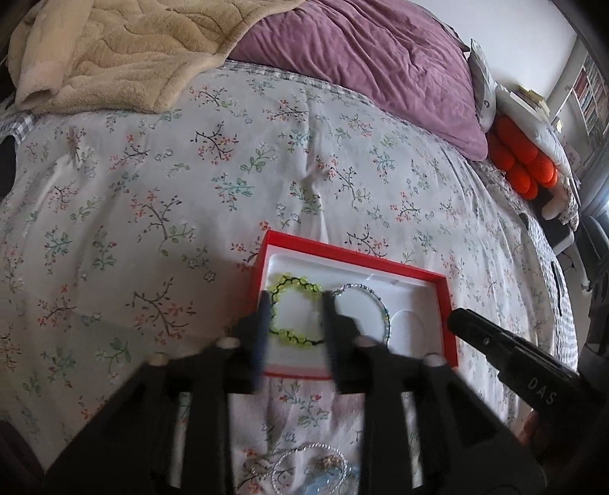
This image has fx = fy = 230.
camera depth of the spot at (432, 176):
34.0 cm
estimated 3D distance, the spot at (486, 247) to the spot at (343, 183):
32.4 cm
the spot at (117, 161) camera range:
21.9 cm
the spot at (343, 183) z-depth:
27.1 cm
the spot at (429, 244) range from camera:
28.2 cm
